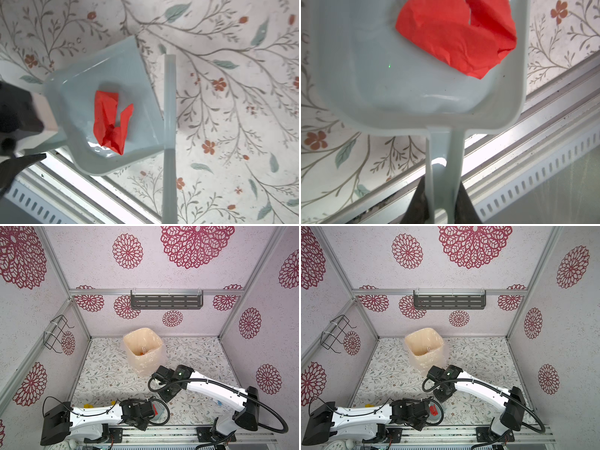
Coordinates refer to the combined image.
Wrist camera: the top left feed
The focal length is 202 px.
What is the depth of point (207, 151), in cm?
25.9
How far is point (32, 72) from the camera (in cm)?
25.6
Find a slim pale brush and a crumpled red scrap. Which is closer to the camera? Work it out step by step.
Slim pale brush: at (169, 176), depth ~ 11.6 cm
Crumpled red scrap: at (111, 122), depth ~ 23.5 cm
Compare the depths: 11.6 < 23.5
Closer to the camera: slim pale brush
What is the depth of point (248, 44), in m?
0.222
